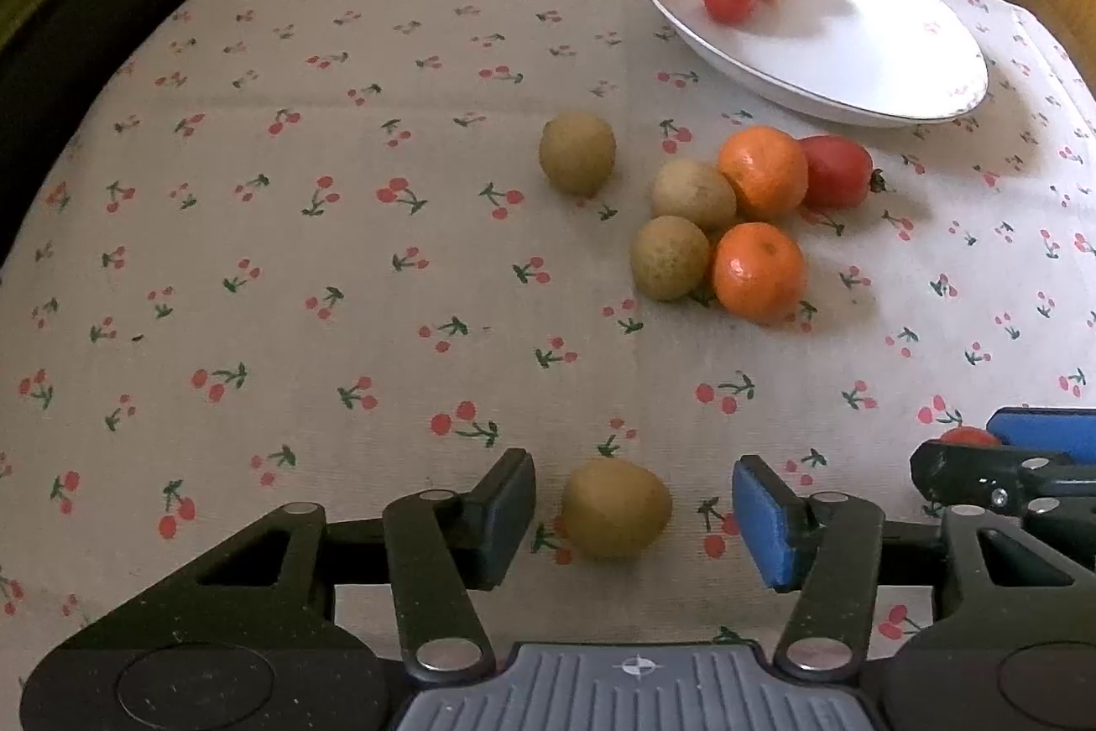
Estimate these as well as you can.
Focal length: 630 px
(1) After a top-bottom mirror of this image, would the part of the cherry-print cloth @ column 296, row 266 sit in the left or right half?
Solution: left
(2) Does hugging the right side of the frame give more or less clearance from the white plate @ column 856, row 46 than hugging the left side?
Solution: less
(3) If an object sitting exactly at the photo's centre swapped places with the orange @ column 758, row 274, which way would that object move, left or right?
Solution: right
